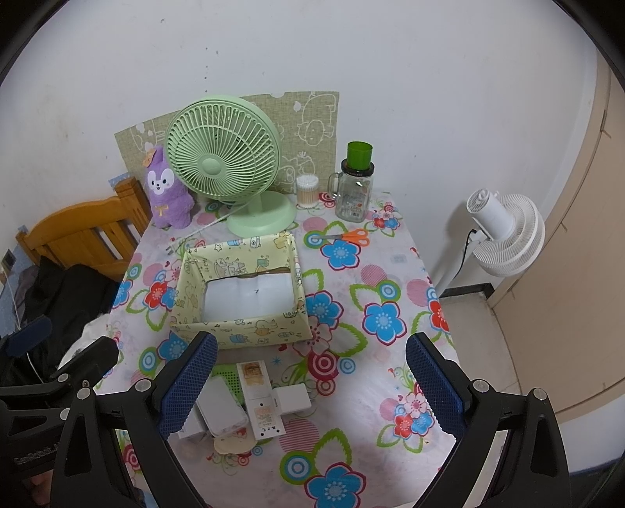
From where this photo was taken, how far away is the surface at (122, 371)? About 32.5 cm from the camera.
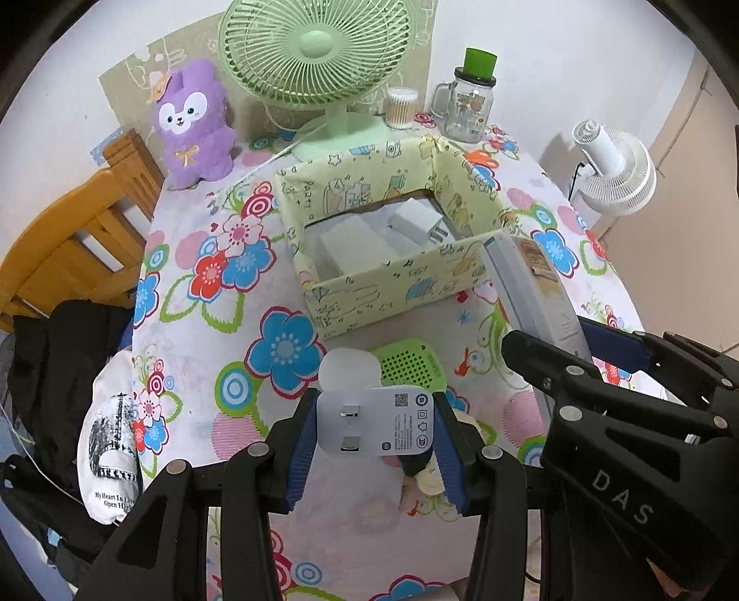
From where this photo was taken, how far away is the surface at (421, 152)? About 27.9 cm from the camera.
